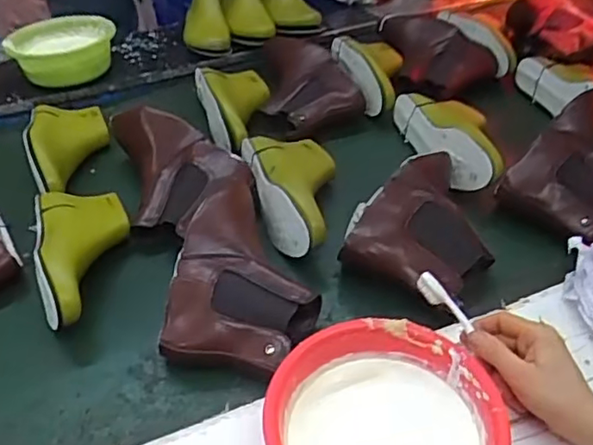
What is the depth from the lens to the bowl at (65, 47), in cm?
112.4
